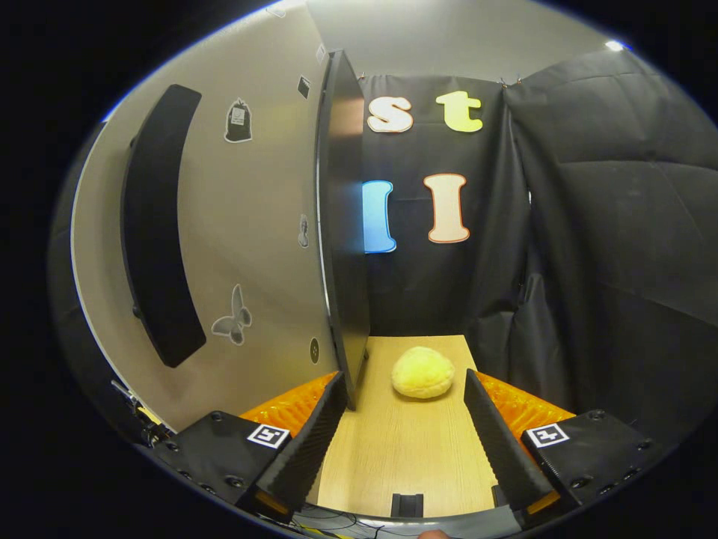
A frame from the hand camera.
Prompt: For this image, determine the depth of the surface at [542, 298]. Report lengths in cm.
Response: About 63 centimeters.

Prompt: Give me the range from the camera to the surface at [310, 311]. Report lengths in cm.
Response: Roughly 33 centimeters.

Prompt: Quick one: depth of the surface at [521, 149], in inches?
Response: Depth: 25 inches.

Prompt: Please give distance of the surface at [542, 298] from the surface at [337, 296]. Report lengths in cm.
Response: Close to 70 centimeters.

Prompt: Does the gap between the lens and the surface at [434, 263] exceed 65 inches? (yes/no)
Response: No.

